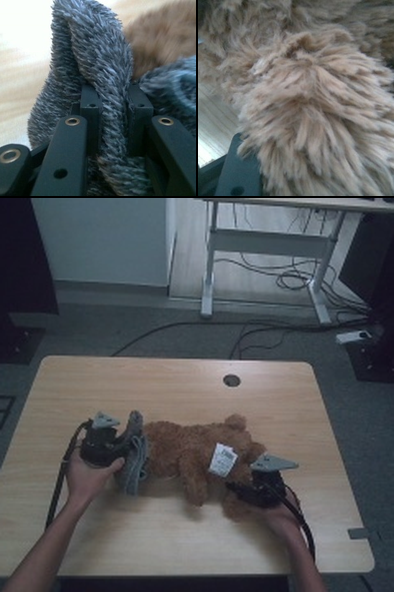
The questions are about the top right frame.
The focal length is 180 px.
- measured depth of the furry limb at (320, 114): 6.3cm
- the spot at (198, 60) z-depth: 9.0cm
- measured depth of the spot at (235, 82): 7.9cm
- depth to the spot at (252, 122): 6.6cm
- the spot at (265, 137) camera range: 6.3cm
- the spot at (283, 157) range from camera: 6.1cm
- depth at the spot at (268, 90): 6.8cm
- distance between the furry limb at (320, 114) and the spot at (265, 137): 2.1cm
